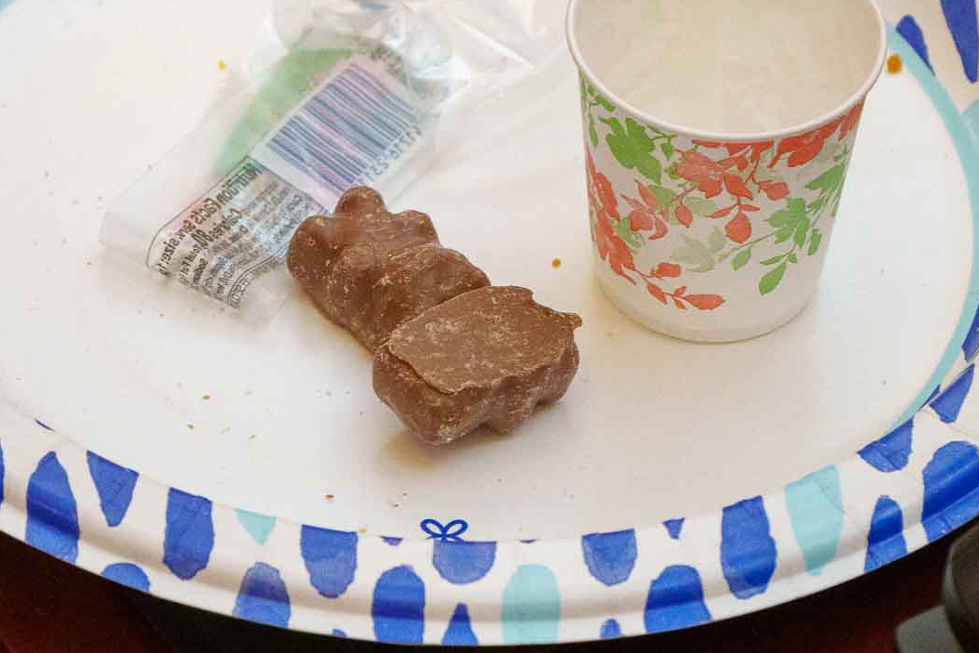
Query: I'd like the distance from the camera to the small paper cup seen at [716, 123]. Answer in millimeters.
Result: 517 mm.
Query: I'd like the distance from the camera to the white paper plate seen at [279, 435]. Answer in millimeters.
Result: 486 mm.
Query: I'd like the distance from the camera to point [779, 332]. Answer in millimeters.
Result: 503 mm.
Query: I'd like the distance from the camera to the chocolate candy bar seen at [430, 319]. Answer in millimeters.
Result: 474 mm.
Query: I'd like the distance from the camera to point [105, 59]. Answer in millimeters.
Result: 556 mm.
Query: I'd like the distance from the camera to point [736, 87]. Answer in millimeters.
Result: 515 mm.
